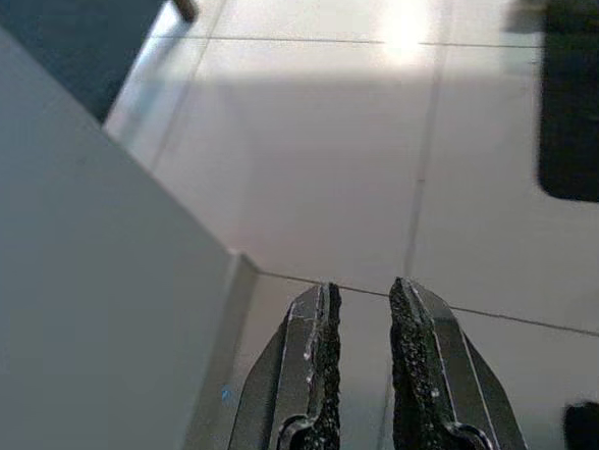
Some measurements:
Operator: The point at x=460, y=448 and the floor tiles at x=313, y=166: which of them is farther from the lens?
Robot: floor tiles at x=313, y=166
Operator: Please tell me the depth of the point at x=587, y=38 as seen from the camera. Give it in millimeters.
Robot: 838
Operator: Let me know the depth of the point at x=436, y=18. Give it in millimeters.
Robot: 936
Operator: Do you think the point at x=470, y=351 or the point at x=471, y=103 is closer to the camera?
Robot: point at x=470, y=351
Operator: How distant is the point at x=402, y=56 from the floor tiles at x=313, y=166, in millimeters?
Robot: 329
Operator: In this image, is the point at x=287, y=449 over 80 mm away from the camera?
Robot: no
